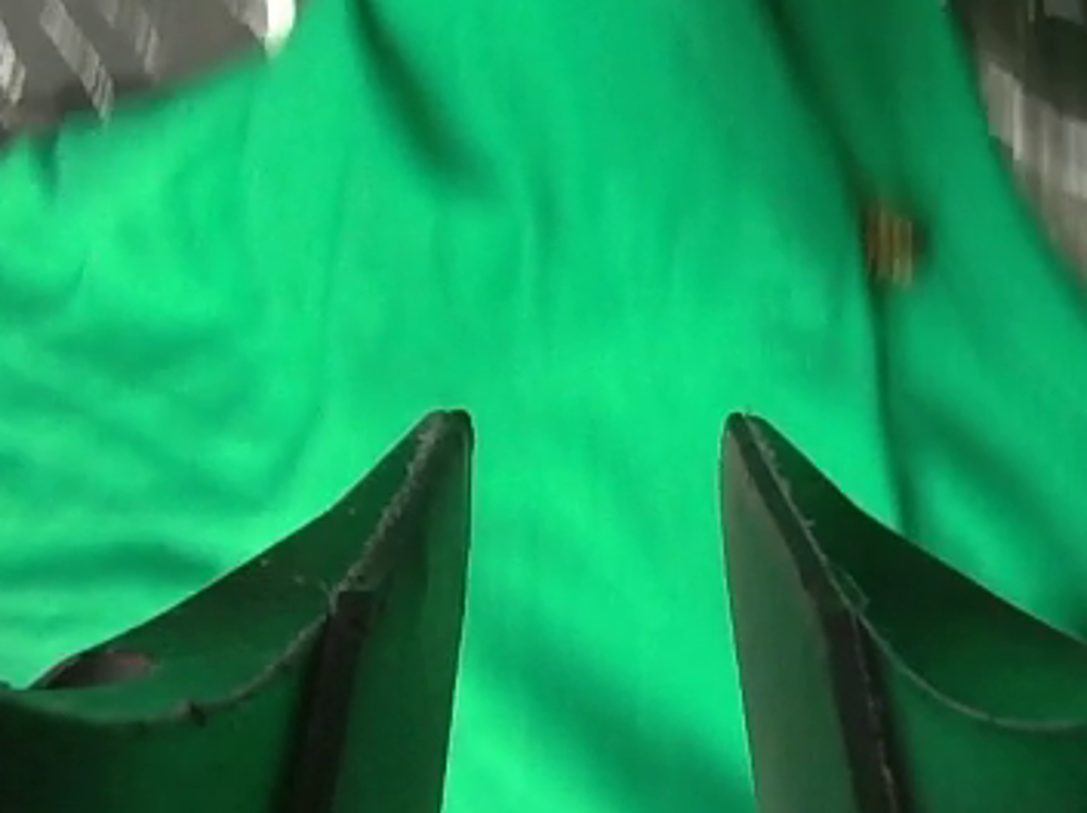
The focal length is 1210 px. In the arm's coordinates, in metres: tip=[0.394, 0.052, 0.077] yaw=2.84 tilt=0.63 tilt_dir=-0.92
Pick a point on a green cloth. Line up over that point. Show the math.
Green cloth: pixel (571, 133)
Where the gripper would land: (763, 265)
Error right in the picture ~ -0.033 m
Error up in the picture ~ 0.017 m
Picture right, in the arm's axes = (cos(yaw), sin(yaw)) = (cos(2.84), sin(2.84)) = (-0.955, 0.297)
Picture up, in the arm's axes = (-sin(yaw), cos(yaw)) = (-0.297, -0.955)
Move = error right * picture right + error up * picture up = -0.033 * (-0.955, 0.297) + 0.017 * (-0.297, -0.955) = (0.026, -0.026) m
Goal = tip + move = (0.394, 0.052) + (0.026, -0.026) = (0.420, 0.026) m
Distance to move = sqrt(0.026**2 + (-0.026)**2) = 0.037 m
Already lined up (within 0.02 m)? 0.037 >= 0.02, so no
